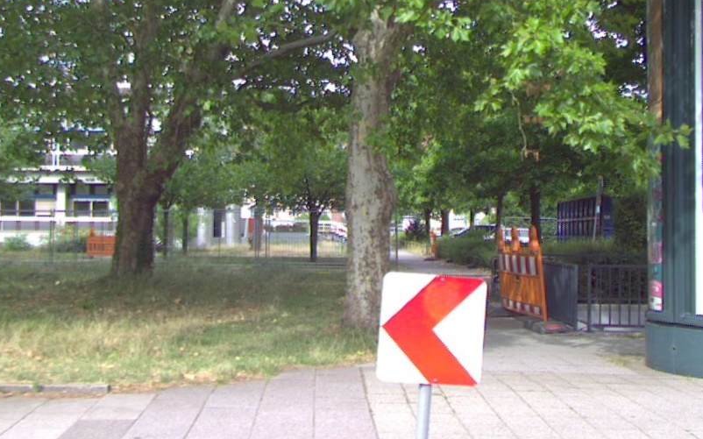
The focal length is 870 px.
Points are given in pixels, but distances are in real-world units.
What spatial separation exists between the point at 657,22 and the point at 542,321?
4.59m

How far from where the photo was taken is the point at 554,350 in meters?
9.80

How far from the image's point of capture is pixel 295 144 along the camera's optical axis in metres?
28.6

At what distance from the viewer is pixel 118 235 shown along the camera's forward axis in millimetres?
18473

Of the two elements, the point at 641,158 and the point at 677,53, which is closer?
the point at 641,158

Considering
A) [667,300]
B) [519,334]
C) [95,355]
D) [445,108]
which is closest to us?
[95,355]

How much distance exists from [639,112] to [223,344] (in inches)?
187

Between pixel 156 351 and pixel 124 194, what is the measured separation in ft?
33.9

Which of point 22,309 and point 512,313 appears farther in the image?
point 512,313

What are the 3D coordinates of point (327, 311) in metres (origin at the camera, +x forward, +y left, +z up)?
(13.52, 0.39, -1.38)

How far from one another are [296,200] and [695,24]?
26.2 meters

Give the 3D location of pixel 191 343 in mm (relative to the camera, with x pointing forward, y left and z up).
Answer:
(9435, 1764, -1302)

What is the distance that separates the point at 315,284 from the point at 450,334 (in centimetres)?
908

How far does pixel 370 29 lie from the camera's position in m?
10.6

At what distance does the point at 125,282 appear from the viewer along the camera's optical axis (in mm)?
17578

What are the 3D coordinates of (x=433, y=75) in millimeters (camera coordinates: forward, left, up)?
(24465, -2228, 3848)

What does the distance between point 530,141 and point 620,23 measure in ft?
10.9

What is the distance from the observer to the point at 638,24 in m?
10.2

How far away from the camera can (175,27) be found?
43.7ft

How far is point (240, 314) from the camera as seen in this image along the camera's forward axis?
1344 centimetres

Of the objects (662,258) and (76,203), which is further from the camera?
(76,203)

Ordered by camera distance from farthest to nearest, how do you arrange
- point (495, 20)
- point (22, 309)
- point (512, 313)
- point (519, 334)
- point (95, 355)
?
point (512, 313), point (22, 309), point (519, 334), point (95, 355), point (495, 20)

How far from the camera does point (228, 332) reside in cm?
1067
